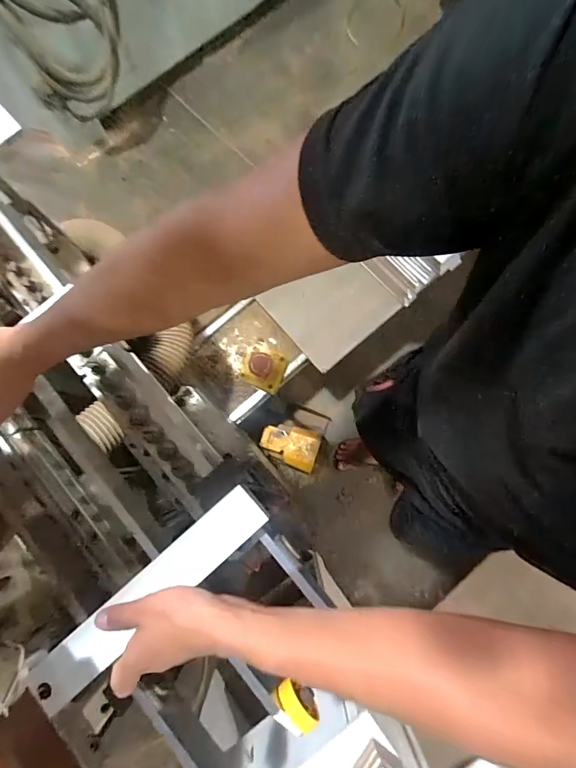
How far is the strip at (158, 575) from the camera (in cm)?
37.1
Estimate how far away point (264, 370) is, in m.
0.631
